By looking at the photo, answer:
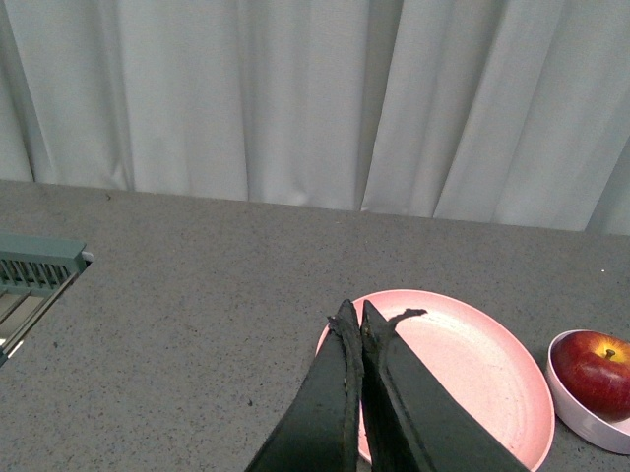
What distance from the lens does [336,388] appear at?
0.227 feet

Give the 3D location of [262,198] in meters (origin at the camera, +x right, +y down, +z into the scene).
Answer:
(-0.096, -0.080, 0.724)

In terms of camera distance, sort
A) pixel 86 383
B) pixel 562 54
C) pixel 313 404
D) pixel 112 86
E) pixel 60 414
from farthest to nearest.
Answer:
pixel 112 86
pixel 562 54
pixel 86 383
pixel 60 414
pixel 313 404

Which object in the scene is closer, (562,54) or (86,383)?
(86,383)

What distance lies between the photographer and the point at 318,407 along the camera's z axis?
0.214 feet

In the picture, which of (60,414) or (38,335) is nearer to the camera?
(60,414)

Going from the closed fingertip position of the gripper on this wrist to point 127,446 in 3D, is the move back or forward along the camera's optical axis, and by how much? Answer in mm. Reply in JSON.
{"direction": "forward", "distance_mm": 239}

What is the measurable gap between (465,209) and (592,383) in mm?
376

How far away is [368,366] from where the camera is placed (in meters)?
0.082

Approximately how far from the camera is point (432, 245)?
0.623 meters

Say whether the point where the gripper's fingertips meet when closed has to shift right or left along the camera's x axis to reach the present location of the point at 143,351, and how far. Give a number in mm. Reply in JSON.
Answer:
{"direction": "left", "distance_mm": 197}

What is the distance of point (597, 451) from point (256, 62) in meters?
0.627

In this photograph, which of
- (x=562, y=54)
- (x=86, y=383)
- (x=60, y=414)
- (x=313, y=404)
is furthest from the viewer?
(x=562, y=54)

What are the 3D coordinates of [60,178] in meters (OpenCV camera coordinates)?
(-0.476, -0.119, 0.730)

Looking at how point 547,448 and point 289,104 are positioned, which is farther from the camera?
point 289,104

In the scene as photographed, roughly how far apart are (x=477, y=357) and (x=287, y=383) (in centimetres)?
21.0

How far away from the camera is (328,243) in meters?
0.615

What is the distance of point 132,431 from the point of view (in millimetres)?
352

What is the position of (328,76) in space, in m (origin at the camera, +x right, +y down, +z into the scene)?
(0.020, -0.245, 0.579)

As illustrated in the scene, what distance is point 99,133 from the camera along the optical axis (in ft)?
2.228

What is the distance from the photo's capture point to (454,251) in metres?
0.614

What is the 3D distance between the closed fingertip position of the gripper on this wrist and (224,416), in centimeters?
31.8

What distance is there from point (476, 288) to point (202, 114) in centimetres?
49.5

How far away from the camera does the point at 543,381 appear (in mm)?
382

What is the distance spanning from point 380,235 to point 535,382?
315mm

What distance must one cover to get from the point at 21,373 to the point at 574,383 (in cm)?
54.5

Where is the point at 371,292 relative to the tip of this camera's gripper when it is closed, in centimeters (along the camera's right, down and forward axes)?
(6.6, 4.9, 42.0)
